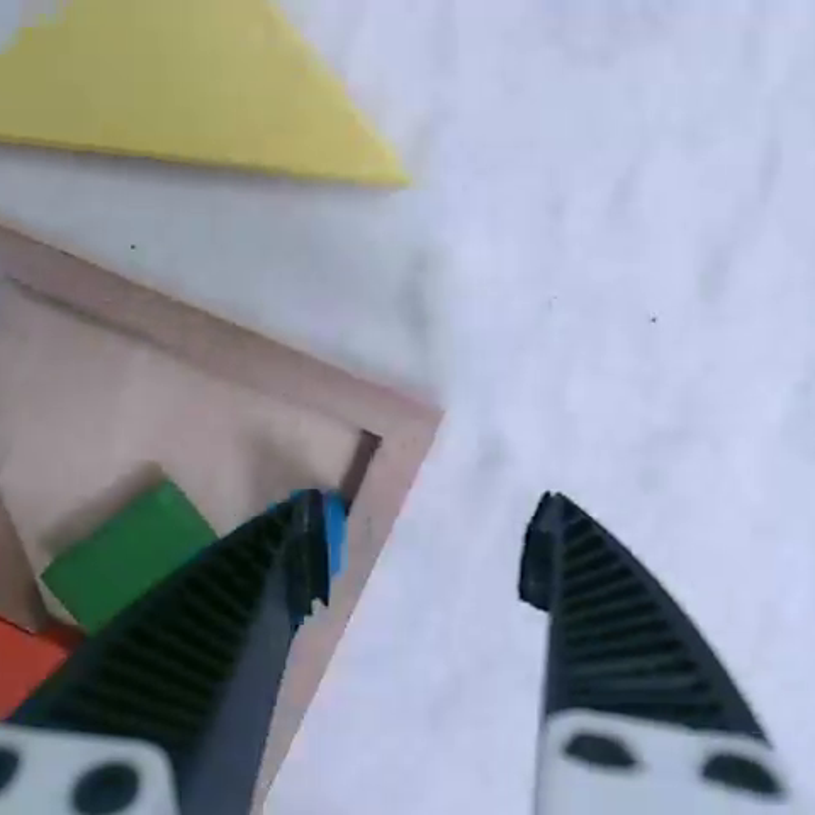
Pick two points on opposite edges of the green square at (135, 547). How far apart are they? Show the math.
True size ≈ 3.6 cm
Edge pixels: (62, 604), (191, 505)
Size in the image = √((191 − 62)² + (604 − 505)²) = 163 px
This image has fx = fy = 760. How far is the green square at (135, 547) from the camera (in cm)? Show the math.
Depth = focal length × true size ÷ size in the image = 760 × 3.6 ÷ 163 = 16.8 cm
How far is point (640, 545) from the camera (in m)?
0.173
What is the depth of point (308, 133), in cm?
14.5
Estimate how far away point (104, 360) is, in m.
0.163
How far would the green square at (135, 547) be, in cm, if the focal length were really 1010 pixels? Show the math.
Depth = focal length × true size ÷ size in the image = 1010 × 3.6 ÷ 163 = 22.3 cm
